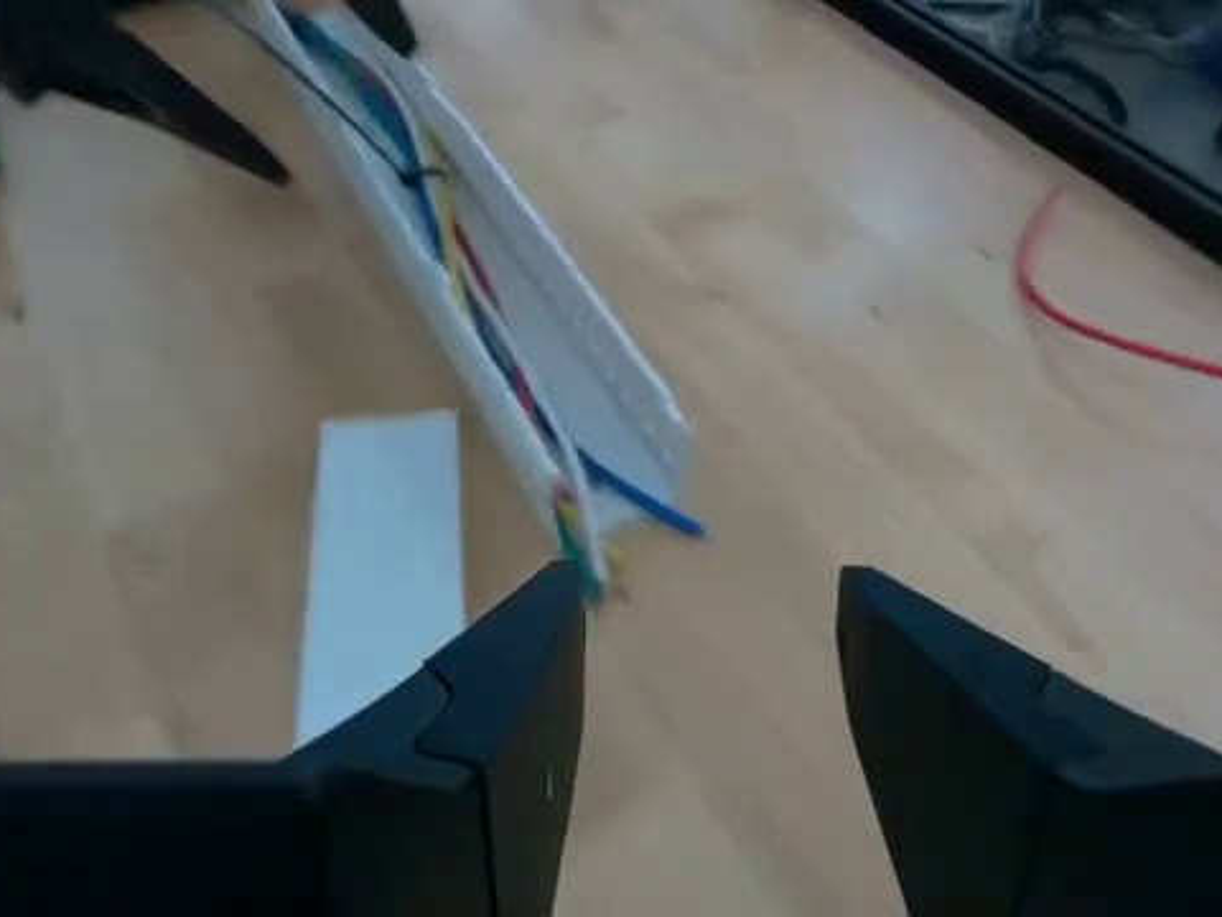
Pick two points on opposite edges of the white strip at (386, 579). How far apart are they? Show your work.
True size ≈ 5.3 cm
Endpoints: (310, 572), (462, 586)
Apparent size = sqrt((462 - 310)^2 + (586 - 572)^2) = 153 px
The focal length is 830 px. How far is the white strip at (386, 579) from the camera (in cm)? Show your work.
Distance from the camera = focal length * true size / apparent size = 830 * 5.3 / 153 = 28.8 cm
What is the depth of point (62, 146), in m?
0.428
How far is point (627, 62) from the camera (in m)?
0.484
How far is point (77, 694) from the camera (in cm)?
25.7
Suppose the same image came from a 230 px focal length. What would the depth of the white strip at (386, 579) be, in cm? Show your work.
Distance from the camera = focal length * true size / apparent size = 230 * 5.3 / 153 = 8.0 cm
